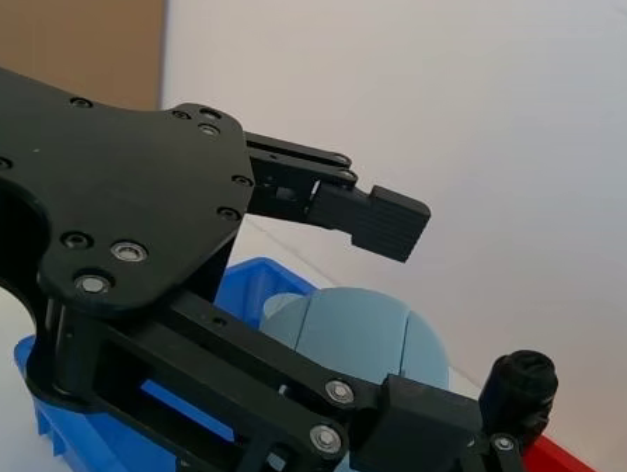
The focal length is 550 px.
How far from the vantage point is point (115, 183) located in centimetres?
12.1

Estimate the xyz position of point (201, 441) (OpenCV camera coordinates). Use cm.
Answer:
(-2.0, 3.7, 9.9)

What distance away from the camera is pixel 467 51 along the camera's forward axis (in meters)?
0.47

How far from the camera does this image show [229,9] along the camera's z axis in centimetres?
66.8

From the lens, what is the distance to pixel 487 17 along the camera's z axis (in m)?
0.45

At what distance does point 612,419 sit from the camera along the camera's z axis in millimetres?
451

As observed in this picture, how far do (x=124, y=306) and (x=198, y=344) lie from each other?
0.02m

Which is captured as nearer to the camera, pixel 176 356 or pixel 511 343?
pixel 176 356

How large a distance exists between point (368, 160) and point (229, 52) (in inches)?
9.74

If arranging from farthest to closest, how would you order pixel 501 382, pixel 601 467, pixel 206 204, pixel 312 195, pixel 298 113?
pixel 298 113
pixel 601 467
pixel 501 382
pixel 312 195
pixel 206 204

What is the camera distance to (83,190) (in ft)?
0.38

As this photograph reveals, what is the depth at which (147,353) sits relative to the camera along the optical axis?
3.76 inches

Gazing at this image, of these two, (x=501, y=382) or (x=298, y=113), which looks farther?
(x=298, y=113)

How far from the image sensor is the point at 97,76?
73.2 centimetres

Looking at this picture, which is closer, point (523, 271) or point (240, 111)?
point (523, 271)

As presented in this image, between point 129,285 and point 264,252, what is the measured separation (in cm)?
58.9

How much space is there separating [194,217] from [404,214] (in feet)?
0.23

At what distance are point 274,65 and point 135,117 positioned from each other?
0.52m

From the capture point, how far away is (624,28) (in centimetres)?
38.0

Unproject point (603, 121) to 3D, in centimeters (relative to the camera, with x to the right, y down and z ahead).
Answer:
(21.7, -8.6, 40.4)

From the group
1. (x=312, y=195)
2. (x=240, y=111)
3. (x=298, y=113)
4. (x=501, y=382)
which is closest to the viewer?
(x=312, y=195)

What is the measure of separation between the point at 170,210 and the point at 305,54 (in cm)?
51.6

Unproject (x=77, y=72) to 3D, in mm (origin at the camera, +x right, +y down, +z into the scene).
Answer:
(-301, -209, 711)
